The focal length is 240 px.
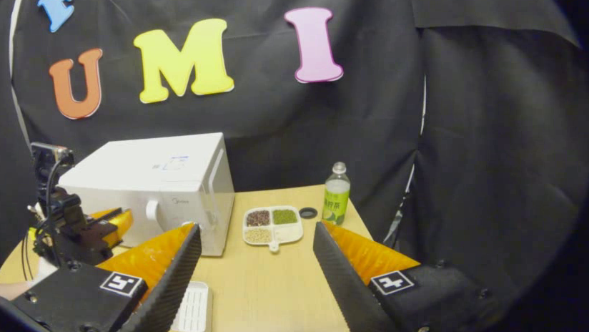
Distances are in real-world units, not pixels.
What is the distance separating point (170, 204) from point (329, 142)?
641 mm

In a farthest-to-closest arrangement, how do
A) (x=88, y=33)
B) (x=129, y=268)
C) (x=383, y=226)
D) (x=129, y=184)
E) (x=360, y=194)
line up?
(x=383, y=226) → (x=360, y=194) → (x=88, y=33) → (x=129, y=184) → (x=129, y=268)

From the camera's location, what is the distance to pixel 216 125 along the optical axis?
0.780m

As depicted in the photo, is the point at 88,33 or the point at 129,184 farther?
the point at 88,33

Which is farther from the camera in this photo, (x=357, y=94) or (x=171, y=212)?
(x=357, y=94)

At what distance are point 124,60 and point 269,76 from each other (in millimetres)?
559

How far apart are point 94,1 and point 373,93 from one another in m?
1.215

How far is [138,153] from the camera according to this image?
518mm

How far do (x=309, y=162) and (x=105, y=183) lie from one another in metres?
0.712

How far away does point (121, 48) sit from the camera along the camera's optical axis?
551mm

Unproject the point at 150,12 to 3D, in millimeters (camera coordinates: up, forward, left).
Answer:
(622, 519, 495)

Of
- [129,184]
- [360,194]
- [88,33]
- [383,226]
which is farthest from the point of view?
[383,226]

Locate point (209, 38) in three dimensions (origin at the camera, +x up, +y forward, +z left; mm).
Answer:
(498, 634, 280)

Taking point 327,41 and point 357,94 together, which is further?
point 357,94

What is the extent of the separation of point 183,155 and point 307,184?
1.865 ft

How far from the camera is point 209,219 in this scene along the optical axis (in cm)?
43.9

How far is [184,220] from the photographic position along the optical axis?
1.377 ft

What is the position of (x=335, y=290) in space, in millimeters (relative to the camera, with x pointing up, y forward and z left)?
(-76, 105, -26)

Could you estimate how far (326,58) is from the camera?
71.6 cm

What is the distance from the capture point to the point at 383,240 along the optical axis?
136.9 cm

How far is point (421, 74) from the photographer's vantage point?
0.797 metres

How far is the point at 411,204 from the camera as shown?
1.116 meters

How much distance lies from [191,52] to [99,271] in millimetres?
817
